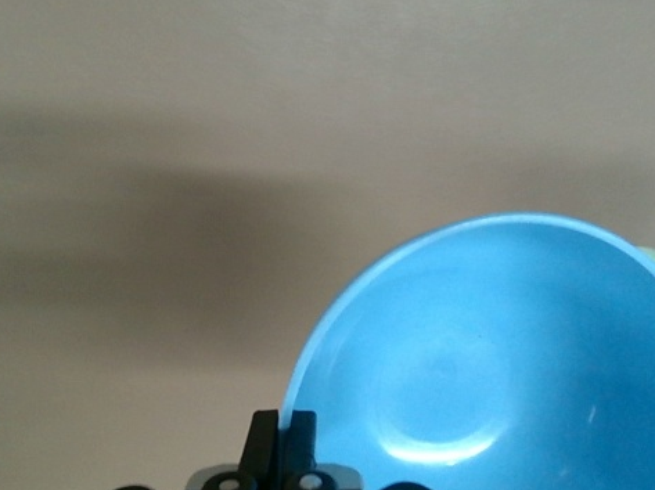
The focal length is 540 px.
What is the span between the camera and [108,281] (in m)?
0.357

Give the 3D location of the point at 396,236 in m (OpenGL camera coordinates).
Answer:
(0.050, 0.007, -0.392)

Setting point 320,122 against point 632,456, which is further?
point 320,122

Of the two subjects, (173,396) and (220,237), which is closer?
(220,237)

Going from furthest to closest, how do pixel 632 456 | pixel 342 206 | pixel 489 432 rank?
pixel 342 206 → pixel 489 432 → pixel 632 456

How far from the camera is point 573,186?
1.346ft

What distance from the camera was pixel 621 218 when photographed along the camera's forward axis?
43.0 centimetres

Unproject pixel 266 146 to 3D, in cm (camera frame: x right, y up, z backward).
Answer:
(-4.0, 6.5, -34.9)

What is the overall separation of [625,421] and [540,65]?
26.7 centimetres

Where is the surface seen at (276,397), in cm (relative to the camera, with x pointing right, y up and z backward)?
(-4.0, -11.9, -41.8)

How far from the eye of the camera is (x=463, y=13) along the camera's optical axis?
0.347 meters

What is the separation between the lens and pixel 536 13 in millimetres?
357

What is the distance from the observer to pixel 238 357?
39.9cm

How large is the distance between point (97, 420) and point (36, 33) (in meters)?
0.265

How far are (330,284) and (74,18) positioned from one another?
0.771 feet

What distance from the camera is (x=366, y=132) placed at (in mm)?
360

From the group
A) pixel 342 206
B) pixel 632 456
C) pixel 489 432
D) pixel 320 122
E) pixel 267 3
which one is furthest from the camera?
pixel 342 206

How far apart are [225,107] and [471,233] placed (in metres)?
0.219

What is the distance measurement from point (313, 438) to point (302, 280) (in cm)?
24.6

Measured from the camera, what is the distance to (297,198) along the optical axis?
1.200 ft

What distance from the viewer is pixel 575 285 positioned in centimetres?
17.4

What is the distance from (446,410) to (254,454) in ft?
0.296
